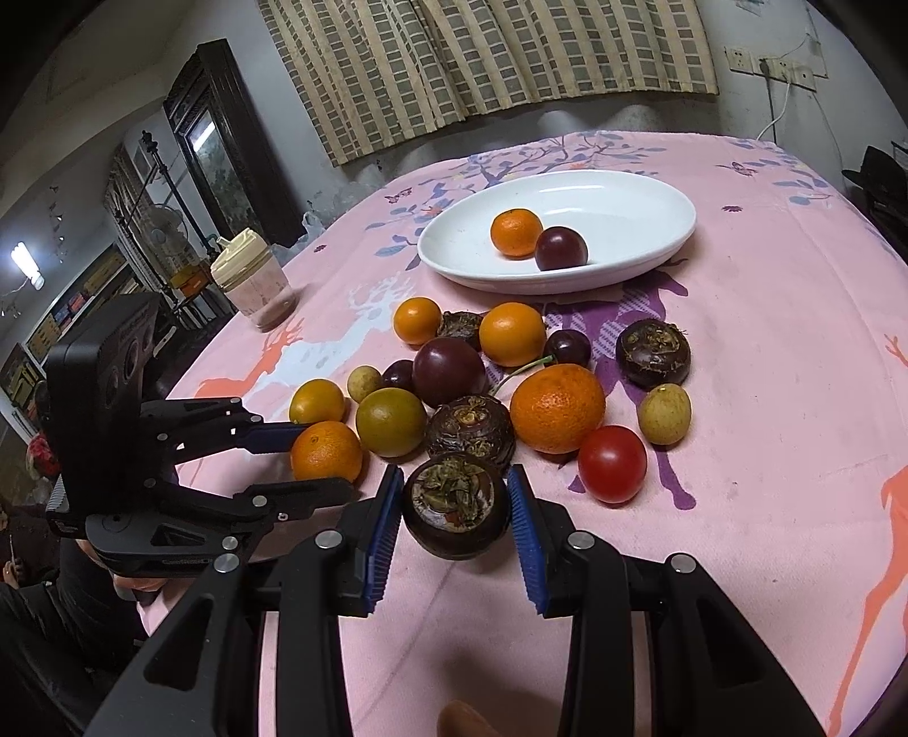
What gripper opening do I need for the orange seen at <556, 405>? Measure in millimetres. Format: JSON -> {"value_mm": 42}
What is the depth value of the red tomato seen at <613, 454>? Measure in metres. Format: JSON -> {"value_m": 0.122}
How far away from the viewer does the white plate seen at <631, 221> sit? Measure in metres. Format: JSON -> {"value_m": 0.272}
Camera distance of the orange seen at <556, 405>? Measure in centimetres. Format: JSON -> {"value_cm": 13.8}
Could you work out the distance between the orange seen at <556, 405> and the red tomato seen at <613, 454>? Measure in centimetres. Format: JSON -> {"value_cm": 3.1}
